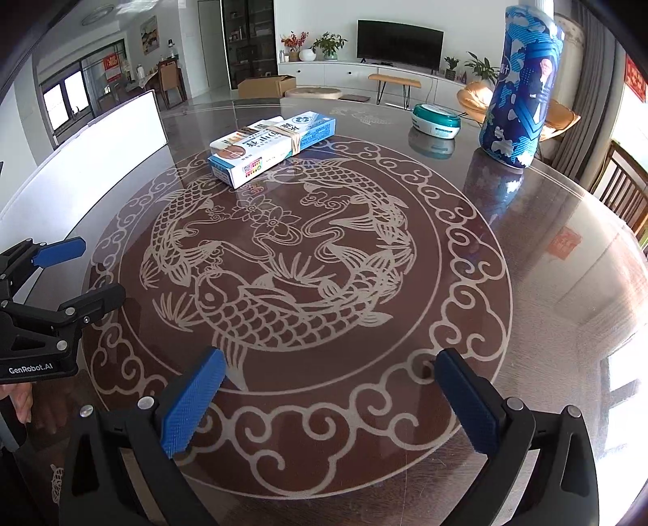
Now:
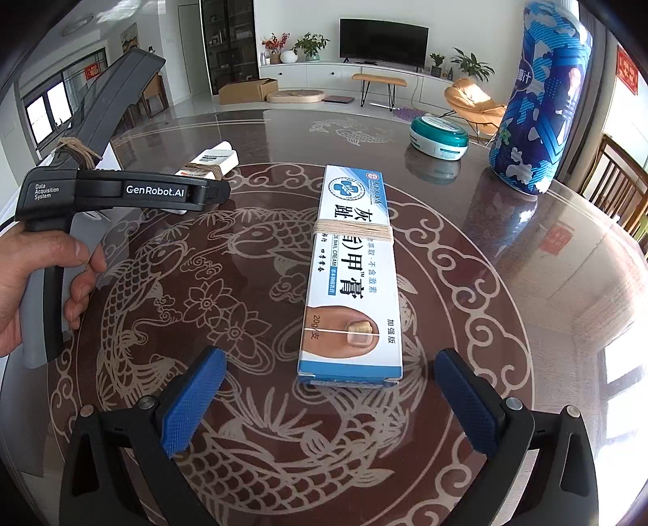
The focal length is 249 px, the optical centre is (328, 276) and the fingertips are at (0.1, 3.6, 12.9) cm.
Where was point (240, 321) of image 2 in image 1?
[277, 216]
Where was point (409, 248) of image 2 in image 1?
[404, 184]
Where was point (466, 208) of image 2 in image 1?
[462, 182]
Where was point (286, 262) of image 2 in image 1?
[313, 186]
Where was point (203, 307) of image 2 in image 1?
[248, 210]
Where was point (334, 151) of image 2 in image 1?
[349, 128]
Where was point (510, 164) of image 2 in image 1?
[494, 141]
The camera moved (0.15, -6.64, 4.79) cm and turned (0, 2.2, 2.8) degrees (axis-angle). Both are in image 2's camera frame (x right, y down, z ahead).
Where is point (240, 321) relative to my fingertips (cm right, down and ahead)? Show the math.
Same point in image 1: (277, 216)
Lens distortion: small
With the camera's turn undone = (277, 216) rotated by (0, -2.2, -2.8) degrees = (264, 218)
Disparity in y = 218 − 321 = -103 px
Pixels from centre = 218 − 276 = -58 px
Depth = (focal length × move down − pixels from centre × move ahead) ÷ disparity = (249 × (-6.64) − (-58) × 4.79) ÷ (-103) = (-1653.36 − (-277.82)) ÷ (-103) = -1375.54 ÷ (-103) = 13.4 cm
Right of the camera ≈ -5.0 cm
Down from the camera ≈ 2.5 cm
Offset = (right, down, depth) − fingertips = (-5.0, 2.5, 13.4) − (0.1, 3.6, 12.9) = (-5.1, -1.1, 0.5) cm
Between the fingers? no
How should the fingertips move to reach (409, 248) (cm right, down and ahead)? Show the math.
Same point in image 1: (404, 184)
Lens distortion: too large to triangulate
Estimated depth ≈ 15.9 cm
Right of the camera ≈ 5.3 cm
Down from the camera ≈ -1.9 cm
Offset = (right, down, depth) − fingertips = (5.3, -1.9, 15.9) − (0.1, 3.6, 12.9) = (5.2, -5.5, 3.0) cm
Between the fingers? no
